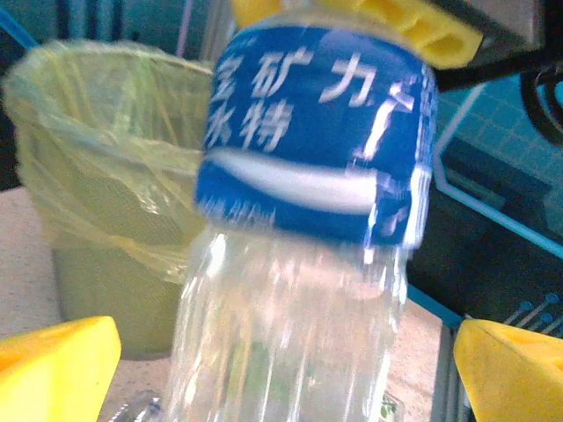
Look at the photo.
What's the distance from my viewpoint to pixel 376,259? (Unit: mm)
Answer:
I'd say 77 mm.
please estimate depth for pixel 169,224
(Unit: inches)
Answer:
Estimated at 9.5 in.
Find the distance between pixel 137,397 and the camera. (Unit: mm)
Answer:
Approximately 330 mm.
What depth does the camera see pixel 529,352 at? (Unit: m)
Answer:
Around 0.070 m.
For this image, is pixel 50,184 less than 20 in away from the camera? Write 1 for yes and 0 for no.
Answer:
1
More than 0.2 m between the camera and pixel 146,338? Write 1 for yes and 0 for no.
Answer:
1
